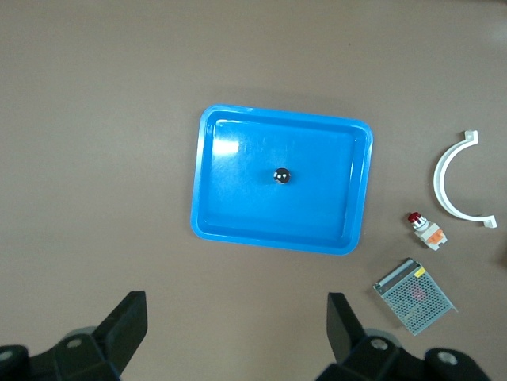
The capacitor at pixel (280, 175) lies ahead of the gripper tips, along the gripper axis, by 41.5 centimetres.
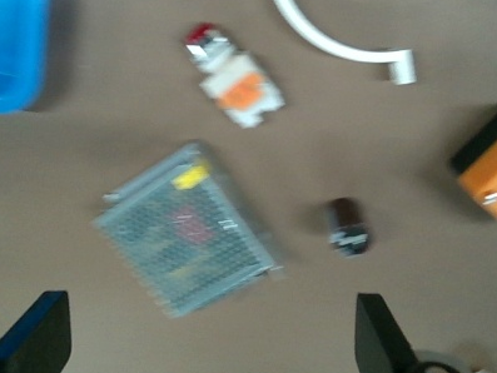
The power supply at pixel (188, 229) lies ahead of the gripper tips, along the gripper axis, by 21.7 centimetres.
